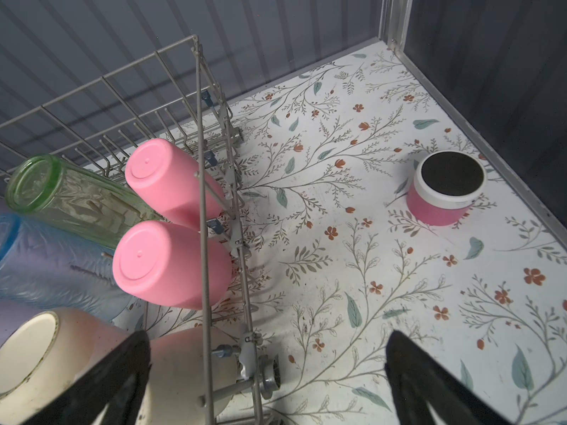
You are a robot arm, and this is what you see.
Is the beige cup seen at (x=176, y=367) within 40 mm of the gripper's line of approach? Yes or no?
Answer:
no
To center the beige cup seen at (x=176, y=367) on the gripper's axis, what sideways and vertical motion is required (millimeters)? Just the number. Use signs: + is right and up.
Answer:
-65, -88
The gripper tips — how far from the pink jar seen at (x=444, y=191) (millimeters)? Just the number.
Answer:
239
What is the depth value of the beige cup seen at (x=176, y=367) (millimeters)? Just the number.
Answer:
173
